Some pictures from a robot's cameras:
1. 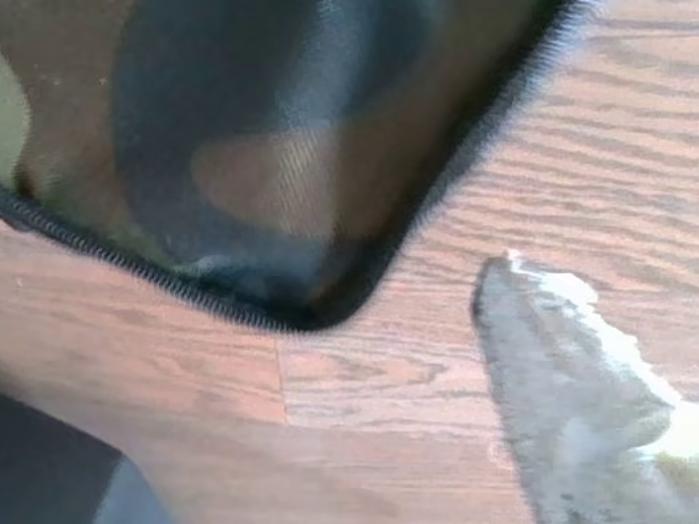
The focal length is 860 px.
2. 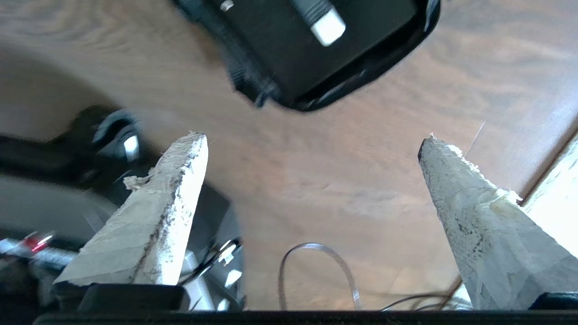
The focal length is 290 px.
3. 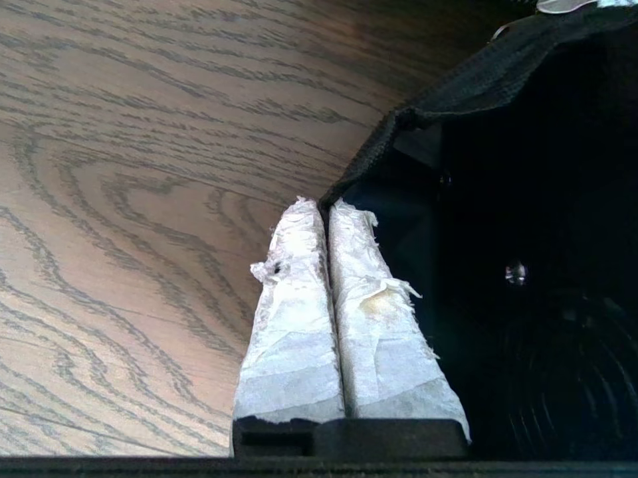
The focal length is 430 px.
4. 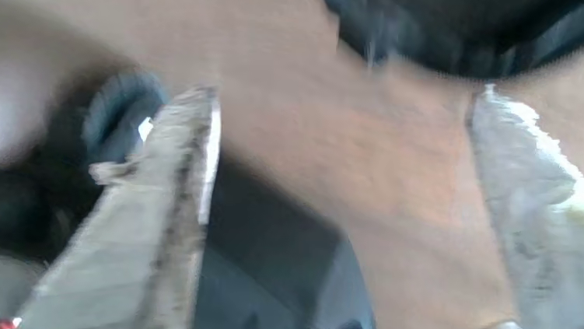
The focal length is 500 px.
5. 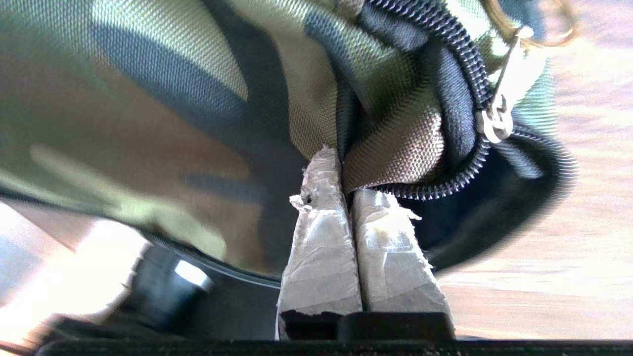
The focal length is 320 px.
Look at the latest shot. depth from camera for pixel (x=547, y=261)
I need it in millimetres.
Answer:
That's 399 mm.
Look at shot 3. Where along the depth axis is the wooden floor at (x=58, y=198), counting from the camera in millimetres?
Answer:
Around 183 mm.
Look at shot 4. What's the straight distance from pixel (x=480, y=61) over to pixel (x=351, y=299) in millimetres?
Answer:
About 310 mm apart.
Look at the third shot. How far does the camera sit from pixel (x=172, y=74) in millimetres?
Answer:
That's 182 mm.
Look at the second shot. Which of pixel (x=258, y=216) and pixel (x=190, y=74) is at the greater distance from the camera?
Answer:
I'd go with pixel (x=258, y=216).
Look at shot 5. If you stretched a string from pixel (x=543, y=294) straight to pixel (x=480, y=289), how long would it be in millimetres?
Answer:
Looks like 83 mm.
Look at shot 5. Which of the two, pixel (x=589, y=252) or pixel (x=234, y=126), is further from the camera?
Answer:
Farther: pixel (x=589, y=252)
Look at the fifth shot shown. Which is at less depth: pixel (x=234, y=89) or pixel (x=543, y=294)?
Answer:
Pixel (x=234, y=89).
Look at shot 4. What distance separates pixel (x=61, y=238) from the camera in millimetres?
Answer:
I'd estimate 331 mm.
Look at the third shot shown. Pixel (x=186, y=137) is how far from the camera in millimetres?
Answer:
About 186 mm.
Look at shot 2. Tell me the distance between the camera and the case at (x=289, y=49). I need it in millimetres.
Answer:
322 mm.
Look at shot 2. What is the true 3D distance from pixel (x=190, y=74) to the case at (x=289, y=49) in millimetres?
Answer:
Roughly 252 mm in a straight line.
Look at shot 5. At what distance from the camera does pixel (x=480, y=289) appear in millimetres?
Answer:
Estimated at 478 mm.
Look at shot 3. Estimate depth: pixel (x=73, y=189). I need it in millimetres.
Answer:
183 mm, roughly.
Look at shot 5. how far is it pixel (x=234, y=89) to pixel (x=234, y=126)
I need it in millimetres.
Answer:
They're about 38 mm apart.
